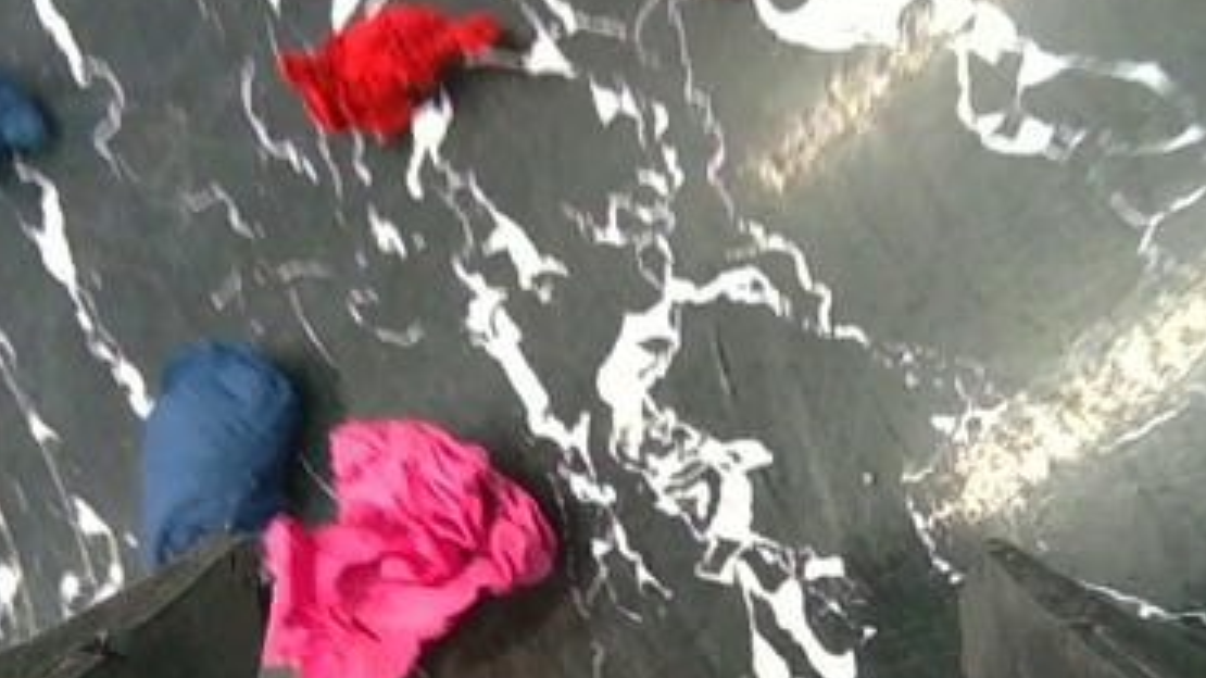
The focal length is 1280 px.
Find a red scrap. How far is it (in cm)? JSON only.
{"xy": [379, 66], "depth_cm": 28.2}
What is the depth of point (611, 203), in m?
0.268
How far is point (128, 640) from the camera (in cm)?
11.1
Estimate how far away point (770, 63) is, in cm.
25.1
